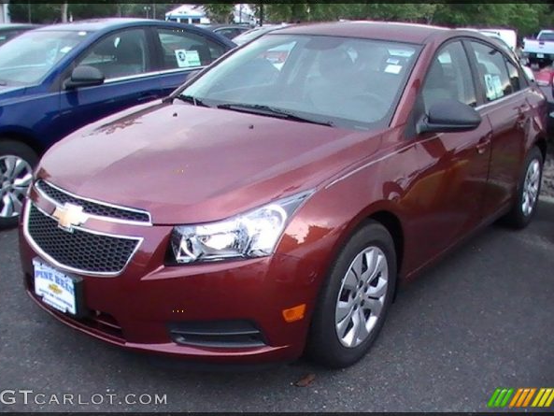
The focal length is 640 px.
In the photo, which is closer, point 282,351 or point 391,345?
point 282,351

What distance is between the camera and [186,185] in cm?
280

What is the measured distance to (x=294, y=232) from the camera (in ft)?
8.83

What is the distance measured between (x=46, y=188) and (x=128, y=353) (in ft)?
2.97

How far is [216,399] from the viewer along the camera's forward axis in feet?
9.58

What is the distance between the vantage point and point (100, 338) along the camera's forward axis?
2833 mm

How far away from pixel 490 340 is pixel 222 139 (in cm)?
184

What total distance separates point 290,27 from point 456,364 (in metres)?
2.51

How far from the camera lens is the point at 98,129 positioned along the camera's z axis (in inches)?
143

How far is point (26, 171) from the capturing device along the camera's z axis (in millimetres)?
5005

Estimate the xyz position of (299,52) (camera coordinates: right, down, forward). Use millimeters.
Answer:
(143, -990, 4068)

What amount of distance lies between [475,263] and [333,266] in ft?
6.93

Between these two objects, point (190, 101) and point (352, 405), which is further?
point (190, 101)

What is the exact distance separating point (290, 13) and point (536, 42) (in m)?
17.1

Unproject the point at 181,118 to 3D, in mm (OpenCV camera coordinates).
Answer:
(-543, -511, 3640)

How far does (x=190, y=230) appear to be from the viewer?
2.64m

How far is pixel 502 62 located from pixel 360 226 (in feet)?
8.39

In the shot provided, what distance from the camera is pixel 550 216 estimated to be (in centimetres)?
570

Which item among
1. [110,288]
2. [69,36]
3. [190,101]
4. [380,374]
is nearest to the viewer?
[110,288]

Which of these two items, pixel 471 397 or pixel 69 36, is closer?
pixel 471 397

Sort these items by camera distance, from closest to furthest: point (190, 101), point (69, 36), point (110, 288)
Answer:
point (110, 288), point (190, 101), point (69, 36)

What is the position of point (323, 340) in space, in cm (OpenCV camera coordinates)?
(21, 61, 293)

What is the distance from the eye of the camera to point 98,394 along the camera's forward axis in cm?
293
